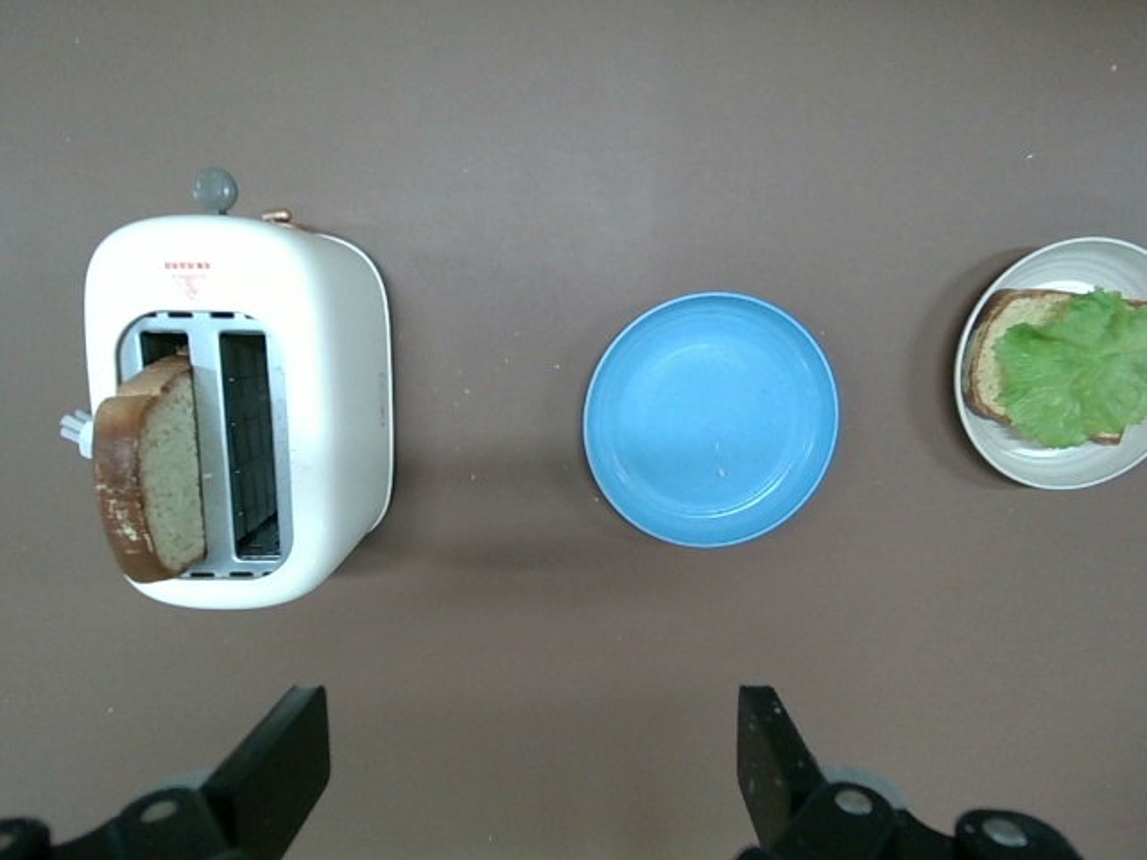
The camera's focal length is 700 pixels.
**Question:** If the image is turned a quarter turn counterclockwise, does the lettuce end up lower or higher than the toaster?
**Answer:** Higher

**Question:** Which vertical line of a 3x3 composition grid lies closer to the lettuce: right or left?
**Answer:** Right

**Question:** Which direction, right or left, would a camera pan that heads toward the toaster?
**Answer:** Left

